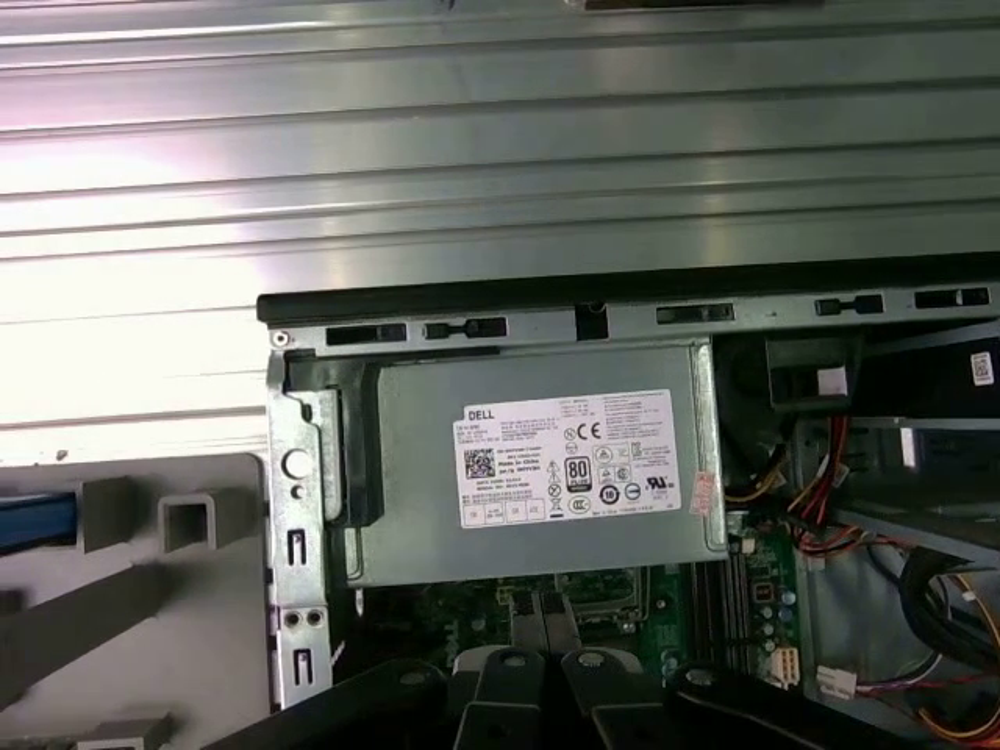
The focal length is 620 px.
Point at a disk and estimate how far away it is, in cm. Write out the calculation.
Position in the image: (32, 521)
Edges: (34, 495), (41, 545)
Size in the image = sqrt((41 - 34)^2 + (545 - 495)^2) = 50 px
Actual size ≈ 2.5 cm
Depth = focal length * actual size / size in the image = 620 * 2.5 / 50 = 31.0 cm
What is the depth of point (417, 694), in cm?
10.0
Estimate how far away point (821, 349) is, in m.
0.223
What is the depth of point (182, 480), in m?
0.363
